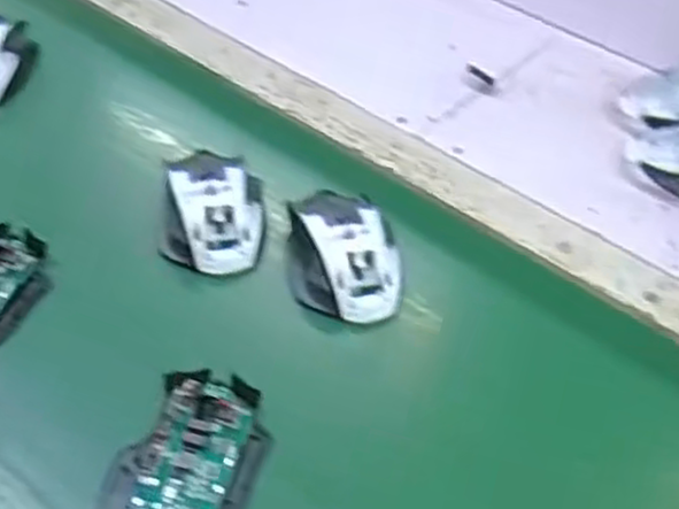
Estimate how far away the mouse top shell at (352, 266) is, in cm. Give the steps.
Edge pixels: (344, 194), (345, 323)
Real size ≈ 8.7 cm
Size in the image = √((345 − 344)² + (323 − 194)²) = 129 px
Focal length ≈ 850 px
Depth = focal length × real size ÷ size in the image = 850 × 8.7 ÷ 129 = 57.3 cm
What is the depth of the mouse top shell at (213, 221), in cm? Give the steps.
Edge pixels: (211, 152), (211, 276)
Real size ≈ 8.7 cm
Size in the image = 276 − 152 = 124 px
Depth = focal length × real size ÷ size in the image = 850 × 8.7 ÷ 124 = 59.6 cm
